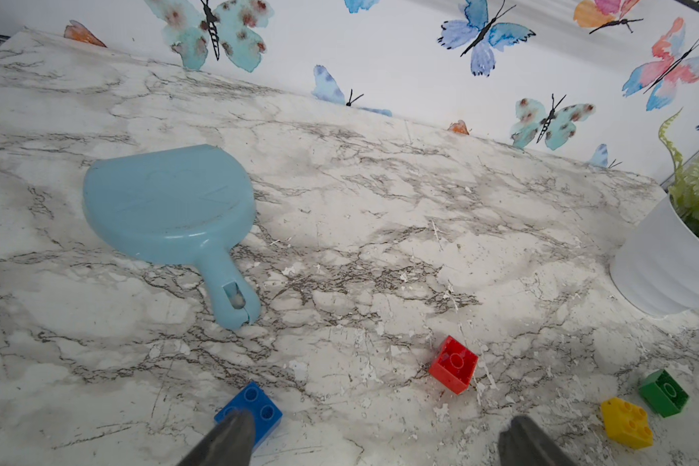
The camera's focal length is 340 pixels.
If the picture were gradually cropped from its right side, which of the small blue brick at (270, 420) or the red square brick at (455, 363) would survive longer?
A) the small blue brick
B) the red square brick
A)

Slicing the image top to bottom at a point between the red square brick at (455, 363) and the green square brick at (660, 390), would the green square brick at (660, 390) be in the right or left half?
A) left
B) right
B)

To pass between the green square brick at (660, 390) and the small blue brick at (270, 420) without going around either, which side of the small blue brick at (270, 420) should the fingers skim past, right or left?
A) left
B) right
B)

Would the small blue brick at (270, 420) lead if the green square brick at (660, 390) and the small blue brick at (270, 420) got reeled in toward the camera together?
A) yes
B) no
A)

